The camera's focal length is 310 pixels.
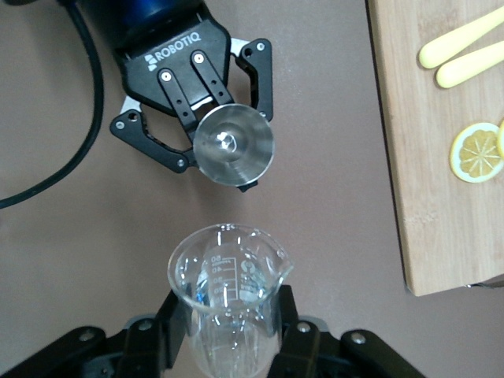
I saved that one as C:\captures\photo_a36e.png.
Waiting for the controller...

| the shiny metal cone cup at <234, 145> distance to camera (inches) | 6.8 |
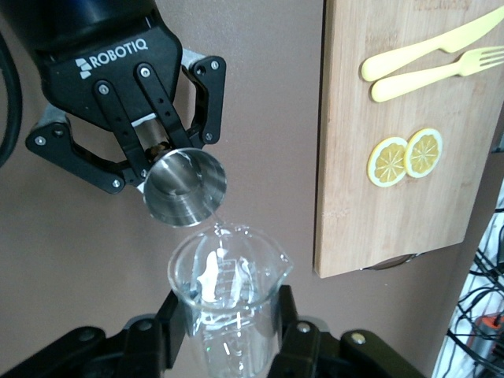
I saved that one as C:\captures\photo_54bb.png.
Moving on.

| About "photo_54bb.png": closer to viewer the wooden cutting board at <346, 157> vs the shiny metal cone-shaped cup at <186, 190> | shiny metal cone-shaped cup |
